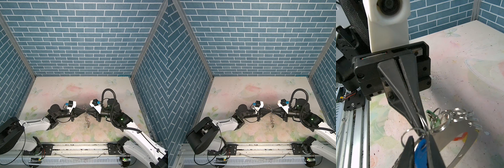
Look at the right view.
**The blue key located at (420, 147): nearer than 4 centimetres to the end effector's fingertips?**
yep

